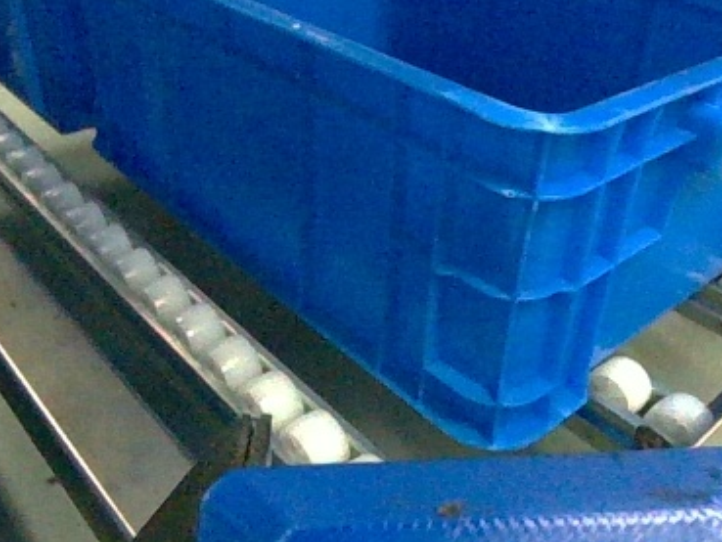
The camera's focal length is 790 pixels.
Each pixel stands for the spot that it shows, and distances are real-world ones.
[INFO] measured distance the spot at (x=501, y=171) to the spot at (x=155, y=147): 11.8 inches.
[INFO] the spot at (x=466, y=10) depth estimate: 27.1 inches.
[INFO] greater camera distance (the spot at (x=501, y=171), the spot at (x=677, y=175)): The spot at (x=677, y=175).
